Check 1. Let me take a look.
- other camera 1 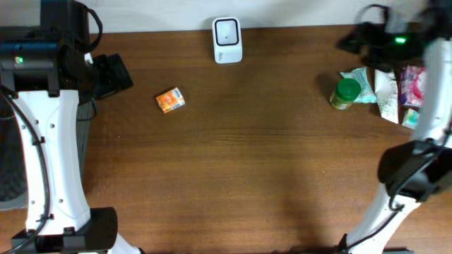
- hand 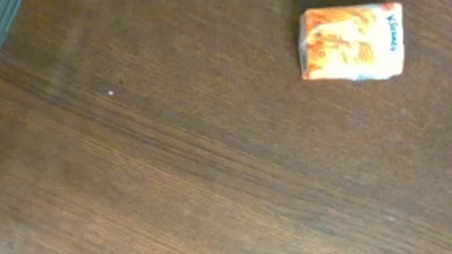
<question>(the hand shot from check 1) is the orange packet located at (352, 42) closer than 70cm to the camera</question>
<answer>Yes</answer>
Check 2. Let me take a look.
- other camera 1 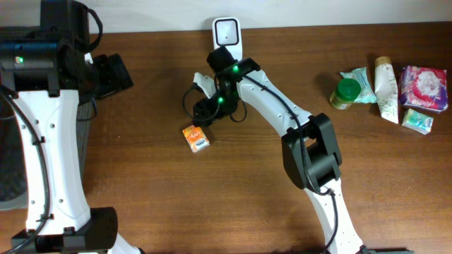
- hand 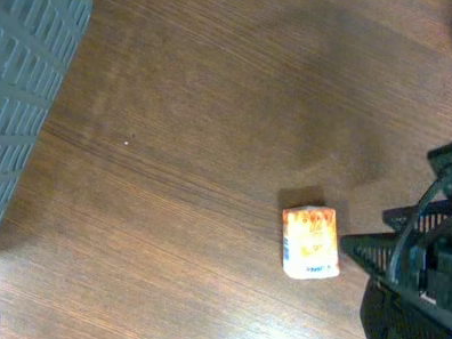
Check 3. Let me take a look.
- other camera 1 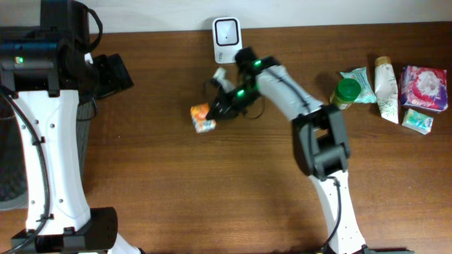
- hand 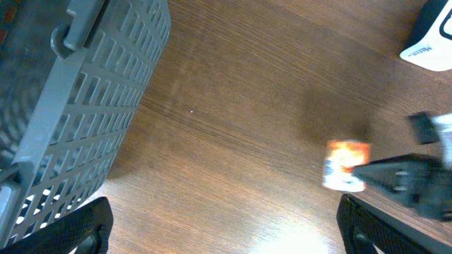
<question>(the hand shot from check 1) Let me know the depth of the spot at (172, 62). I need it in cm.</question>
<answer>41.7cm</answer>
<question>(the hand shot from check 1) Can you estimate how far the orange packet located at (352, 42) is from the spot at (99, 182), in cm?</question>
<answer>22.3cm</answer>
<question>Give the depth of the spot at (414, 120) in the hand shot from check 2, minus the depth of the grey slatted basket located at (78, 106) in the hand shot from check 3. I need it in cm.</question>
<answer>25.5cm</answer>
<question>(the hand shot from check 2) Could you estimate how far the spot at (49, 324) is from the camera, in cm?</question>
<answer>40.2cm</answer>
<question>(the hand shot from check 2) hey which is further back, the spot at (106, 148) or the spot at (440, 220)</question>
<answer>The spot at (106, 148)</answer>
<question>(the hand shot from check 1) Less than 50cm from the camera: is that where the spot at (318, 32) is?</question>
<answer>Yes</answer>
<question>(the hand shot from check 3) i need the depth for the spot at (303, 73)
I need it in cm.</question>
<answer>42.2cm</answer>
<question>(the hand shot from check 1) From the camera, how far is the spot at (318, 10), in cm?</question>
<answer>40.6cm</answer>
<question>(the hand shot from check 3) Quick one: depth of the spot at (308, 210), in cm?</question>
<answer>42.9cm</answer>
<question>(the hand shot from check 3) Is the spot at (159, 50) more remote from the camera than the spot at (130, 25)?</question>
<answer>Yes</answer>
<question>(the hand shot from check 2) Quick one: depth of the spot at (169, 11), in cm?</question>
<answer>41.0cm</answer>
